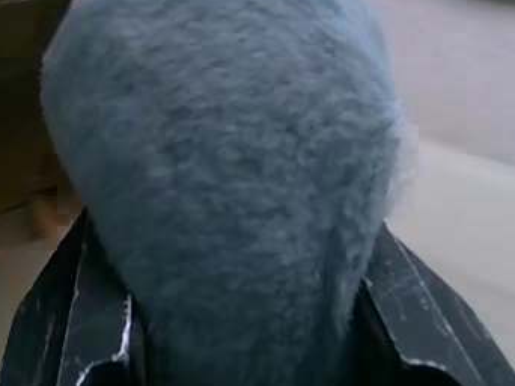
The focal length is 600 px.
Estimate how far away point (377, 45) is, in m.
0.068
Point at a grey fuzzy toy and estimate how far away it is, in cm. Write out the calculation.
Position in the image: (223, 115)
Endpoints: (107, 252), (398, 152)
Span in the image = √((398 - 107)² + (252 - 152)²) = 308 px
True span ≈ 3.3 cm
Distance = focal length × true span / span in the image = 600 × 3.3 / 308 = 6.4 cm
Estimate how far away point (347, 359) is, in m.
0.061
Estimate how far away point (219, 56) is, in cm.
6.4
